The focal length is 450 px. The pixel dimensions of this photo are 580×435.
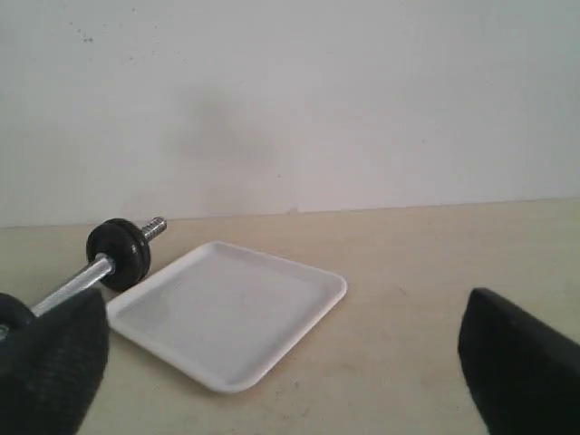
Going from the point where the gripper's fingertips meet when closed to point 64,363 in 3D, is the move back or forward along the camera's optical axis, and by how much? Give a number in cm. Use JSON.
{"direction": "back", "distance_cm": 2.2}

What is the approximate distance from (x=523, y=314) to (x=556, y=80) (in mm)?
566

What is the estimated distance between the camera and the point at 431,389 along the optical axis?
360 mm

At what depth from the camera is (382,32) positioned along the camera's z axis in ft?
1.903

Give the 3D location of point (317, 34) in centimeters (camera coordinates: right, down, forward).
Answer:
(3.9, -21.9, 59.9)

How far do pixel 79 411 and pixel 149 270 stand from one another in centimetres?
56.5

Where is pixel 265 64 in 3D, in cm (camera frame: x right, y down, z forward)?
(-3.3, -19.0, 63.5)

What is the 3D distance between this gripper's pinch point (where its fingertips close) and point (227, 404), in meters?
0.304

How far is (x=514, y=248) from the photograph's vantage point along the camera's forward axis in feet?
1.742

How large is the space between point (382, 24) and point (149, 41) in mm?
334

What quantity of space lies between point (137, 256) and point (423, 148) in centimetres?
41.7

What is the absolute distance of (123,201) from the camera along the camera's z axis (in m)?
0.815

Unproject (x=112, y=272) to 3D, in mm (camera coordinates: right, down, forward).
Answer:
(-229, 96, 585)

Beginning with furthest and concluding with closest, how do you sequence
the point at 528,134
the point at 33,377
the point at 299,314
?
the point at 528,134 > the point at 299,314 > the point at 33,377

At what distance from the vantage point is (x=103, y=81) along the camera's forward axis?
70.7 centimetres

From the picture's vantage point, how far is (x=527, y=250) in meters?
0.522

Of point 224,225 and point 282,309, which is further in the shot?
point 224,225

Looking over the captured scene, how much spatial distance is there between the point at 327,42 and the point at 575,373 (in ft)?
1.890

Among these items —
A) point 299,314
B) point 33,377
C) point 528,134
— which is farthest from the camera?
point 528,134

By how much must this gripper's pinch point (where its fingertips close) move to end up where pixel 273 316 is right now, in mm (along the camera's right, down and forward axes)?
(-16, 98, 370)

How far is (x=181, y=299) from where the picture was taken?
21.97 inches

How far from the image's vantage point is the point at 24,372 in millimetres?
85

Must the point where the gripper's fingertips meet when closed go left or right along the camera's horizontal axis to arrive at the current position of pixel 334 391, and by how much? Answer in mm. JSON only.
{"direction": "right", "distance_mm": 39}

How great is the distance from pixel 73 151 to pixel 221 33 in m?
0.355

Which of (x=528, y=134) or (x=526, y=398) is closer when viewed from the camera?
(x=526, y=398)

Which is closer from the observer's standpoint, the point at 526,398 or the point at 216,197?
the point at 526,398

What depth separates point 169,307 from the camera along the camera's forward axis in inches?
21.49
